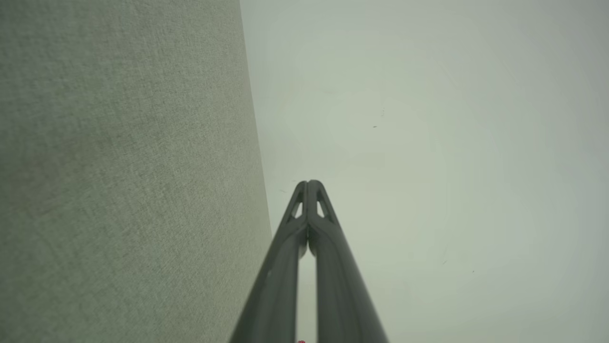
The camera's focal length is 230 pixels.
the spot at x=422, y=146 depth value: 515 millimetres
depth to the spot at x=355, y=36: 450 millimetres
the spot at x=498, y=160 z-depth: 410 millimetres
distance the spot at x=422, y=146 to the spot at x=355, y=36: 276 millimetres
